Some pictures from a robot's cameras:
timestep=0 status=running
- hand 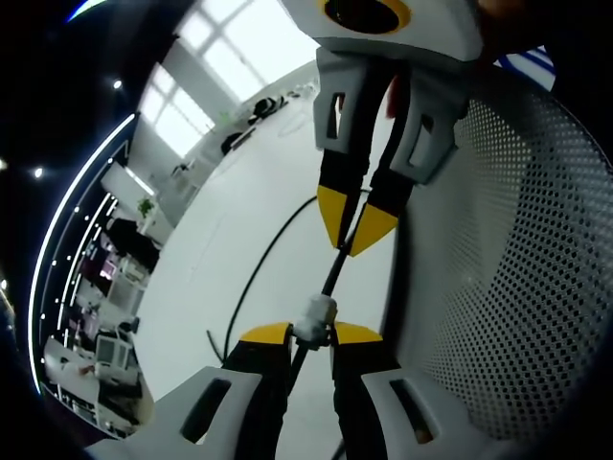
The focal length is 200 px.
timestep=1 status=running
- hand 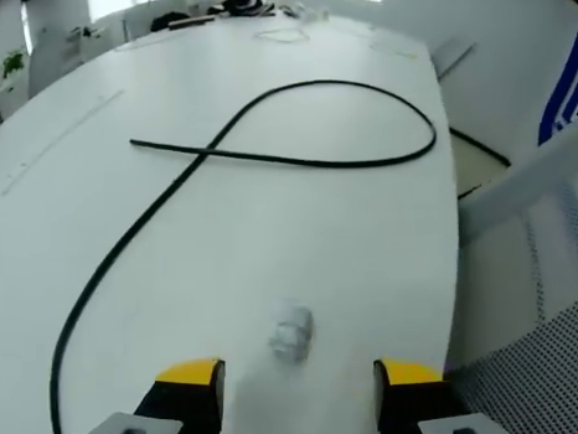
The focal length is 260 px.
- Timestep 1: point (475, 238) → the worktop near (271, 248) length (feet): 0.7
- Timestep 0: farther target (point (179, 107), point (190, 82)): point (179, 107)
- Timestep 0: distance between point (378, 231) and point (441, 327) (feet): 0.6
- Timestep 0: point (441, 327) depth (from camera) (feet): 0.6
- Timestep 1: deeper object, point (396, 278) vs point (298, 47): point (298, 47)
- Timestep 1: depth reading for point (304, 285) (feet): 0.6
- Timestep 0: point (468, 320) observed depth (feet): 0.5
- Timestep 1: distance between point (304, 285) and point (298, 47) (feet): 2.2
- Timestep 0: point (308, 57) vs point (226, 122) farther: point (226, 122)
